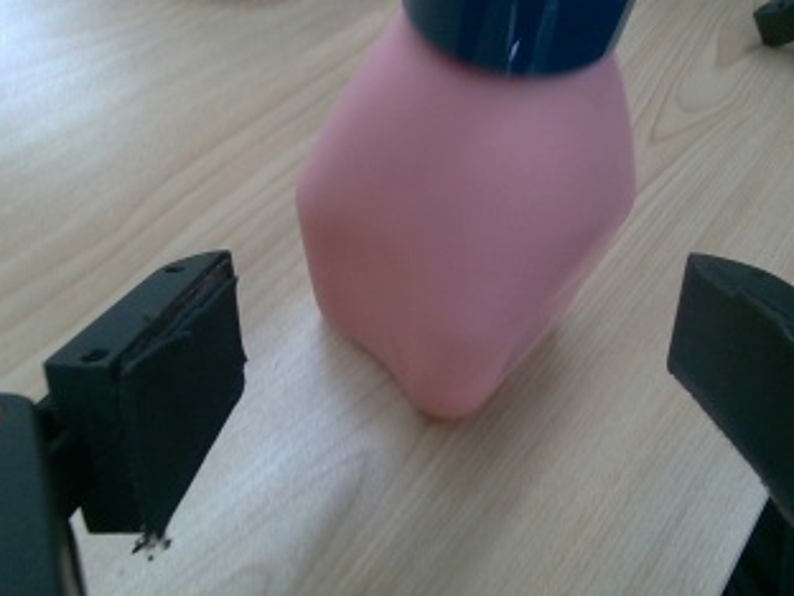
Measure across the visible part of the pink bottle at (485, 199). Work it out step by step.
Physical size ≈ 7.6 cm
Endpoints: (298, 195), (632, 203)
Apparent size = √((632 - 298)² + (203 - 195)²) = 334 px
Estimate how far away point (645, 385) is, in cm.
18.3
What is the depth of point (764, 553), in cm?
16.0
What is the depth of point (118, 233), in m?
0.20
